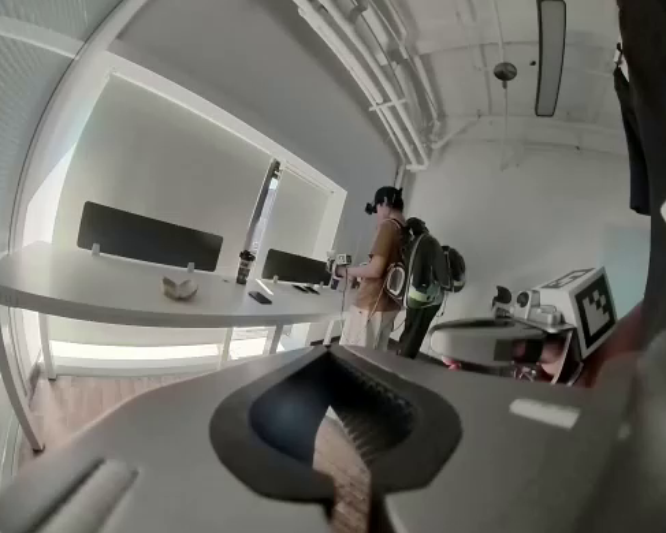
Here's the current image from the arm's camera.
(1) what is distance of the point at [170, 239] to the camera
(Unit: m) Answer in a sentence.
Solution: The point at [170, 239] lies at roughly 0.96 m from the camera.
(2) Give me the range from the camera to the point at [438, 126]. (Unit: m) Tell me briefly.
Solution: The depth of the point at [438, 126] is 2.74 m.
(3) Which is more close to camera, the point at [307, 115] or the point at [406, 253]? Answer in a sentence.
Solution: Measured from the camera, the closer of the point at [307, 115] and the point at [406, 253] is the point at [406, 253].
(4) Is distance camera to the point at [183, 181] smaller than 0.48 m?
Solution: no
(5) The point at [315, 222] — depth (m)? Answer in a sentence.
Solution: Seen from the camera, the point at [315, 222] lies at a depth of 2.18 m.
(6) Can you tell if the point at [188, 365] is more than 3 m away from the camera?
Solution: no
